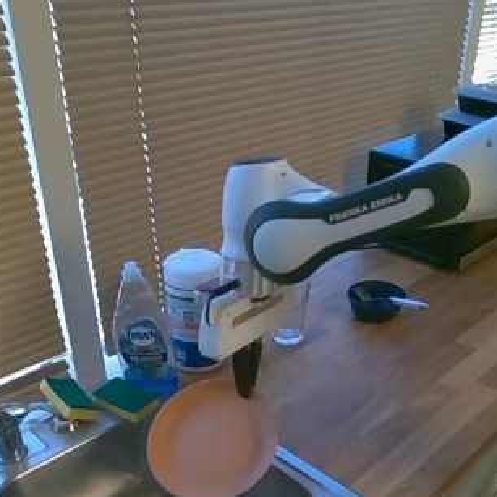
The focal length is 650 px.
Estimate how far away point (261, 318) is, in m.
0.939
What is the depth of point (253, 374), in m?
0.975
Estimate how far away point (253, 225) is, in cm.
76.7
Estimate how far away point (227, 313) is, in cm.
85.8
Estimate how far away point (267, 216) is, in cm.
75.0
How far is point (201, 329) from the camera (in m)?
0.866
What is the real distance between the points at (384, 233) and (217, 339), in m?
0.265
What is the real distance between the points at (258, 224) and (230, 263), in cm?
12.9
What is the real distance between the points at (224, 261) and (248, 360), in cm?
15.7
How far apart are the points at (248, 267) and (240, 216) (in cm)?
7.0
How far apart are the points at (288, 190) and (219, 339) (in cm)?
21.3
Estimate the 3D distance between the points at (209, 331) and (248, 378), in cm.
13.7
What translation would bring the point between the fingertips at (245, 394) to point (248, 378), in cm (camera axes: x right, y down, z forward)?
0.5, -2.7, -2.7
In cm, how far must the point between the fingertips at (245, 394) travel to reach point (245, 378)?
4.0
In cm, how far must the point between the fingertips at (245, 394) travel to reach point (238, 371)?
4.7
